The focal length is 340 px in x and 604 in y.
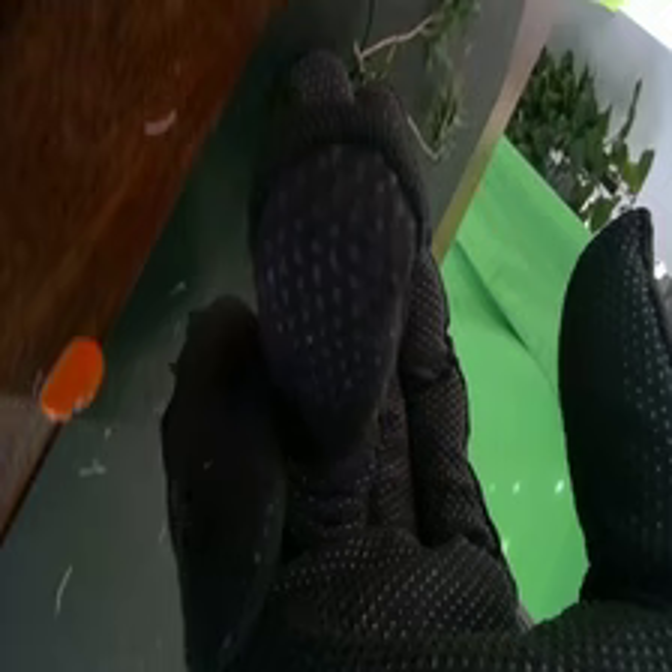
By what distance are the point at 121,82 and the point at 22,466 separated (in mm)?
54

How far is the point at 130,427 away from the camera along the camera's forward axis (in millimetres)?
98

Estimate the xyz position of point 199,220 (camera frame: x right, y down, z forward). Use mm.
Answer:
(-38, -17, 91)

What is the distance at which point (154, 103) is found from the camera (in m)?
0.070

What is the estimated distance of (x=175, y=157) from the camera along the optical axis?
78mm

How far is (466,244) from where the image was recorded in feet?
4.305

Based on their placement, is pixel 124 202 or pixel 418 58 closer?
pixel 124 202

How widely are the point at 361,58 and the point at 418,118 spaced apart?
72mm

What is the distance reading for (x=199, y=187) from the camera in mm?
87

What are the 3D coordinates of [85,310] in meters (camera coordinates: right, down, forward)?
(-0.056, -0.003, 0.074)

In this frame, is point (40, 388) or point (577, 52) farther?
point (577, 52)

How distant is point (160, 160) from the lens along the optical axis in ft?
0.248

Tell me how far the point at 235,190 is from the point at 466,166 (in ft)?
1.083

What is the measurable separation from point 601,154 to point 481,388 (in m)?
1.997

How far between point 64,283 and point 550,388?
1.430m

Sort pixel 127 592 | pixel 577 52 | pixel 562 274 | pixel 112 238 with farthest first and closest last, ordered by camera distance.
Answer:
1. pixel 577 52
2. pixel 562 274
3. pixel 127 592
4. pixel 112 238

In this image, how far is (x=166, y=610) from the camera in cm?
16.3

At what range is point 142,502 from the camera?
116 mm

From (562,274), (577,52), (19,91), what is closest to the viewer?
(19,91)

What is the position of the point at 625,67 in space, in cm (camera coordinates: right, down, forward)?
(195.2, -102.1, 229.3)

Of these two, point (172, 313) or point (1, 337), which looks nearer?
point (1, 337)

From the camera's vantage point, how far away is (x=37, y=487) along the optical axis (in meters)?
0.081

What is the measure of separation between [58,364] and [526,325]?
4.519 feet
